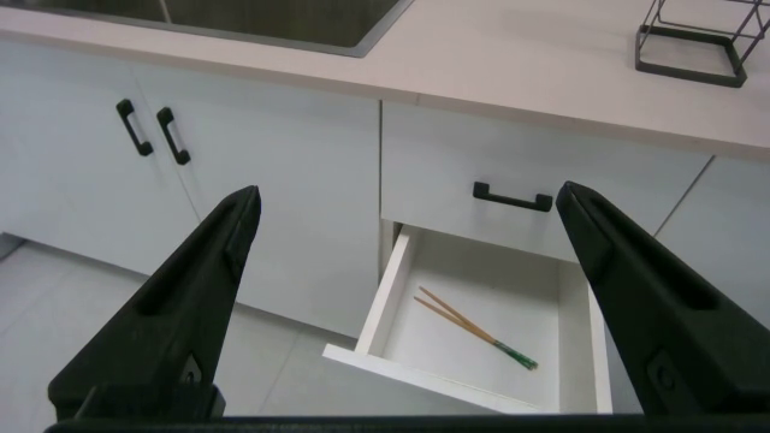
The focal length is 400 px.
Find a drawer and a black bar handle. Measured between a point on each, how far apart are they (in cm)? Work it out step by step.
Drawer: at (520, 292), depth: about 75.0 cm
Black bar handle: at (124, 106), depth: about 62.5 cm
Offset across the image: about 73.9 cm
Depth offset = 75.0 - 62.5 = 12.5 cm
Total distance = sqrt(offset across the image^2 + depth offset^2) = sqrt(73.9^2 + 12.5^2) = 74.9 cm
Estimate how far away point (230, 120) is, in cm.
58.8
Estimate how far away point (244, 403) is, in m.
0.931
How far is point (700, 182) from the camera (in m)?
0.450
